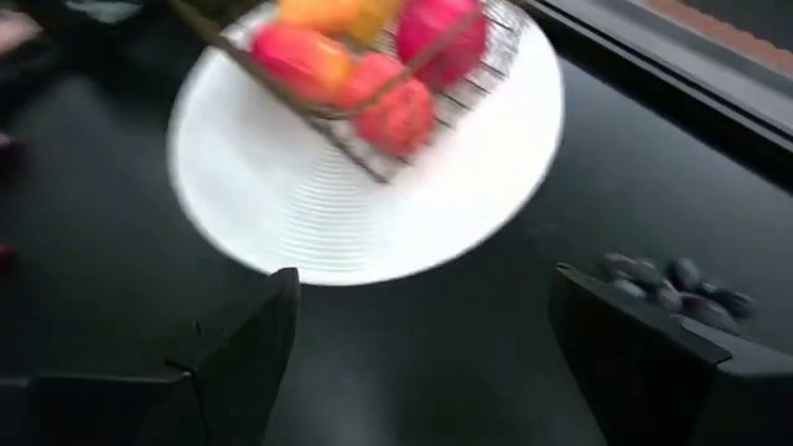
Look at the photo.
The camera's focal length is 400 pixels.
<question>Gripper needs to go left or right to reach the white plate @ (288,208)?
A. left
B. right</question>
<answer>A.</answer>
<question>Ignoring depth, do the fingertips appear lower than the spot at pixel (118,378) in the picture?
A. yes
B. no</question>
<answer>B.</answer>
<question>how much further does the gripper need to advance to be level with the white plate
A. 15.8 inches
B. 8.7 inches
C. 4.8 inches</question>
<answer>B.</answer>
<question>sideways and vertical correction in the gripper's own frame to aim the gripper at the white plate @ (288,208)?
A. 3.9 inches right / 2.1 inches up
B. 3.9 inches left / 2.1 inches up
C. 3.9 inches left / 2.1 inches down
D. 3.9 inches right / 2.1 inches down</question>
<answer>C.</answer>
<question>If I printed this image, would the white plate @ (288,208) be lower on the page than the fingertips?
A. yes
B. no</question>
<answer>B.</answer>
